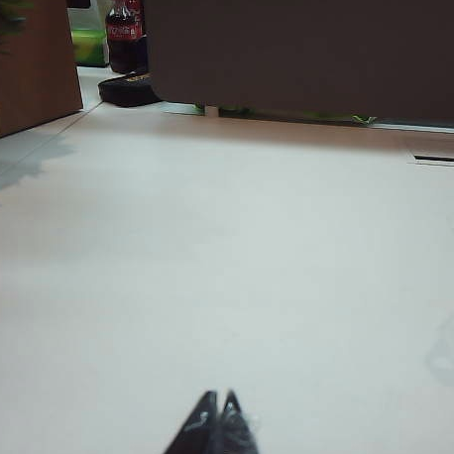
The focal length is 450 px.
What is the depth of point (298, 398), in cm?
28.0
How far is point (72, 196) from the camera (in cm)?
49.5
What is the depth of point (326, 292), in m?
0.372
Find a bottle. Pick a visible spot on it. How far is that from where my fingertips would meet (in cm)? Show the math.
Where the fingertips would meet: at (220, 409), depth ≈ 9.5 cm
Bottle: at (122, 29), depth ≈ 94.4 cm
Ahead = object depth − fingertip depth = 94.4 − 9.5 = 84.9 cm
Right of the fingertips ≈ -28.6 cm
Down from the fingertips ≈ -45.5 cm
Distance = √(ahead² + right² + down²) = √(84.9² + (-28.6)² + (-45.5)²) = 100.5 cm
